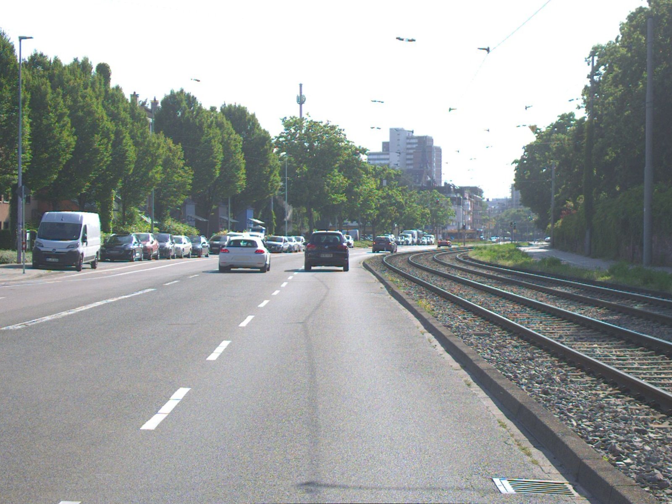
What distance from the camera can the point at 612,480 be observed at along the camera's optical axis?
8.48m

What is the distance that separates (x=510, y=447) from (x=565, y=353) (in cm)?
853

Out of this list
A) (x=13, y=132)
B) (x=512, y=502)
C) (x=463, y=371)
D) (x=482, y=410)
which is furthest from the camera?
(x=13, y=132)

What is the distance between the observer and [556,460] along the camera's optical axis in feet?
33.1

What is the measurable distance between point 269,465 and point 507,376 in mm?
5446

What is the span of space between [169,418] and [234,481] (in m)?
3.14

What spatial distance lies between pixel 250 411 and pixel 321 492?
3967mm

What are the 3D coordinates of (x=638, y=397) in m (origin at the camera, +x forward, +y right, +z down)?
(14.02, 2.96, 1.42)

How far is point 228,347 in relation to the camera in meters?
18.8

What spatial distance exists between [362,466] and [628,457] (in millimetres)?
1816

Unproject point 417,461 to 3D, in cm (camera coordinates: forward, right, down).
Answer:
(995, 56, 144)

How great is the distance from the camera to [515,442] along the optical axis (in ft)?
35.6

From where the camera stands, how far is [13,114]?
6438cm

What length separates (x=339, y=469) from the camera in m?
9.37

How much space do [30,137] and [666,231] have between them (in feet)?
95.2

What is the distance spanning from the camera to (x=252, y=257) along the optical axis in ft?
175

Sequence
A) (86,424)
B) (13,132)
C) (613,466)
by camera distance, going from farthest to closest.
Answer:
(13,132)
(86,424)
(613,466)

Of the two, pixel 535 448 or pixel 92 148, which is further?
pixel 92 148

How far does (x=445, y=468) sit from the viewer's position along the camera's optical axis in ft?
30.8

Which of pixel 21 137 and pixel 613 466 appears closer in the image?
pixel 613 466

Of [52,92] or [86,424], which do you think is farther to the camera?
[52,92]

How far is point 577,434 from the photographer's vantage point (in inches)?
406

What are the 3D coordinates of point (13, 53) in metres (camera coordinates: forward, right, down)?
(65.32, -14.58, -8.92)
